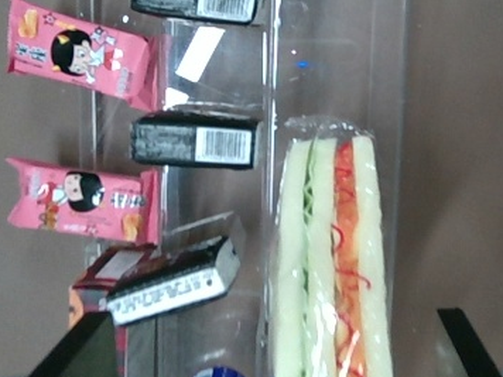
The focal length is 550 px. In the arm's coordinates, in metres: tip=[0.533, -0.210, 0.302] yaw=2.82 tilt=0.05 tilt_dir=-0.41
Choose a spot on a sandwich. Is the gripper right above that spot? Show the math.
Sandwich: at (334, 284)
Where the gripper would land: (308, 198)
Offset right in the image ~ 0.013 m
Offset up in the image ~ -0.034 m
Image right, in the arm's axes = (cos(yaw), sin(yaw)) = (cos(2.82), sin(2.82)) = (-0.949, 0.316)
Image up, in the arm's axes = (-sin(yaw), cos(yaw)) = (-0.316, -0.949)
Move = offset right * image right + offset up * image up = 0.013 * (-0.949, 0.316) + (-0.034) * (-0.316, -0.949) = (-0.002, 0.036) m
Goal = tip + move = (0.533, -0.210) + (-0.002, 0.036) = (0.531, -0.174) m
Length of the move = sqrt((-0.002)**2 + 0.036**2) = 0.036 m
Lined up (within 0.02 m)? 0.036 >= 0.02, so no
